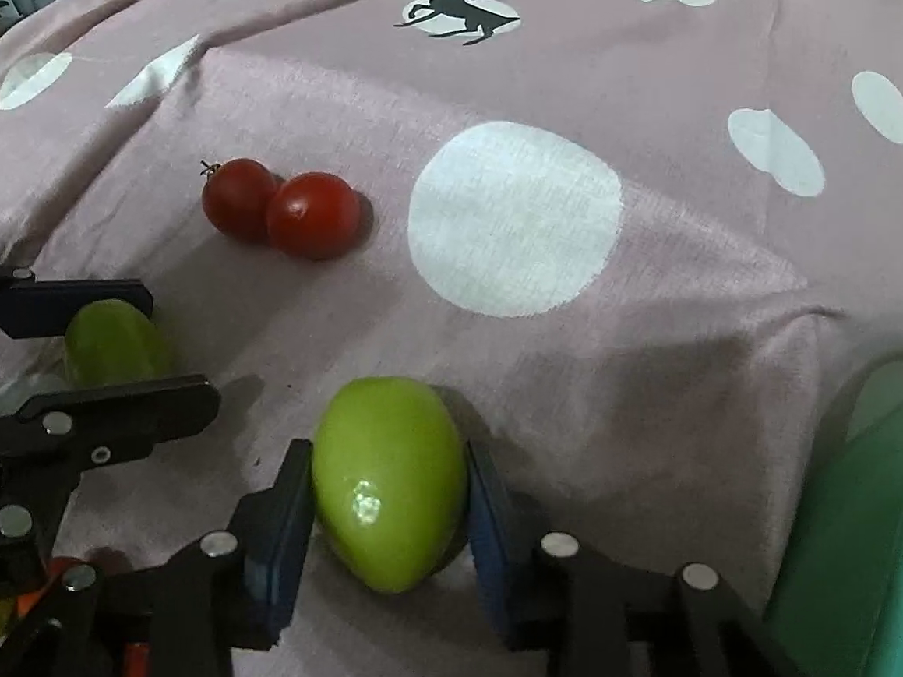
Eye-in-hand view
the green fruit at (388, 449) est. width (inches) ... 1.3
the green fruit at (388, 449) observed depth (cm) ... 9.9
